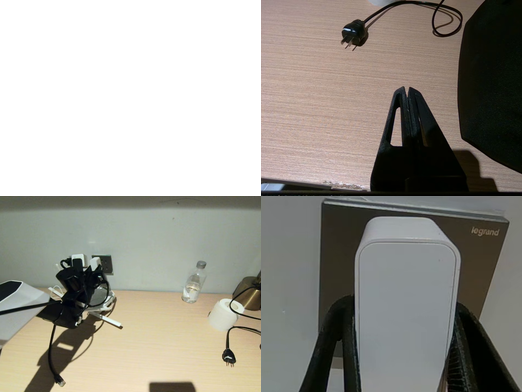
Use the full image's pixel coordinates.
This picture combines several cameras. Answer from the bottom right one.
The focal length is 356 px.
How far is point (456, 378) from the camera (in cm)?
9.9
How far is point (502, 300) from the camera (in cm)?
20.3
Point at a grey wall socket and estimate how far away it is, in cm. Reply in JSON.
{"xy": [489, 265], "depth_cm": 18.0}
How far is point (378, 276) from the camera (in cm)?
10.0
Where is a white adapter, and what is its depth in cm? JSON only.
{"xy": [407, 314], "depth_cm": 10.5}
